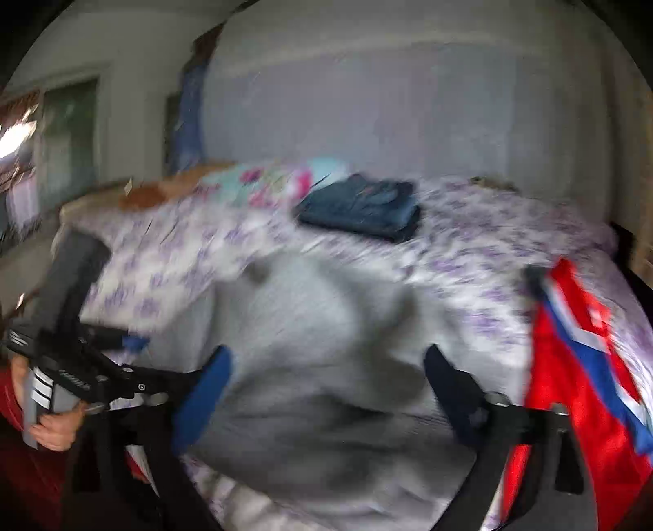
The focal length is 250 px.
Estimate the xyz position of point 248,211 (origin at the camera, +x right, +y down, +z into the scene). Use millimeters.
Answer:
(-216, -182, 643)

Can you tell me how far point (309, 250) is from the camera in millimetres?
452

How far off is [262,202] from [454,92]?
72.9cm

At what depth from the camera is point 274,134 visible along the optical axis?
3.344ft

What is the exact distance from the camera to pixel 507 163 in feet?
1.915

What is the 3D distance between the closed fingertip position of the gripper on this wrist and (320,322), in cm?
4.7

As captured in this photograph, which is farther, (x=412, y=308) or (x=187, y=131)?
(x=187, y=131)

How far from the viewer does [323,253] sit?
440mm

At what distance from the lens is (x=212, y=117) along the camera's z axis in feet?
3.588

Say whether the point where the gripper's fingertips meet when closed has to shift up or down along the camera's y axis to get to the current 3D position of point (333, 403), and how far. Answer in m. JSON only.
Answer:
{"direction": "down", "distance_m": 0.033}

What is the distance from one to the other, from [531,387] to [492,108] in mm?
805

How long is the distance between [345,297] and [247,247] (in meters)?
0.333

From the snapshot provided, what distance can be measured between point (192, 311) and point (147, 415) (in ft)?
0.494

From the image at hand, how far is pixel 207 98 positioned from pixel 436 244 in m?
1.442

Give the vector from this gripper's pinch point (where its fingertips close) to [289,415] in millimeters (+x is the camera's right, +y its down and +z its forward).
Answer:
(-23, 40, -4)

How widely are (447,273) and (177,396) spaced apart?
0.408m

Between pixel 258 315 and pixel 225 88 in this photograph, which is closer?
pixel 258 315

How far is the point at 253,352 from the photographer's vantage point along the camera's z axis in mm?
164

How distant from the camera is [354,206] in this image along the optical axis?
1.713 ft

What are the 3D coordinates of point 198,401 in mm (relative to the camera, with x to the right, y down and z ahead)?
(-44, 42, 70)

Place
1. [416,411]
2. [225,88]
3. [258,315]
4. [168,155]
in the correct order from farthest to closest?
[168,155], [225,88], [258,315], [416,411]

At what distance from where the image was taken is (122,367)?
0.111 metres

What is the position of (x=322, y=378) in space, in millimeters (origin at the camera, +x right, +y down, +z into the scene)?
(-3, 58, 138)

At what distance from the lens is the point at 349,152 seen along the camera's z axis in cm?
91.6

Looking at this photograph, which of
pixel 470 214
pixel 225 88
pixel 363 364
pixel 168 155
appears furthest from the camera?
pixel 168 155

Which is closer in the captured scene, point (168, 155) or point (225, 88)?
point (225, 88)

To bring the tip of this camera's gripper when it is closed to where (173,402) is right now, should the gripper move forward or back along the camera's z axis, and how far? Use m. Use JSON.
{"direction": "back", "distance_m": 0.067}
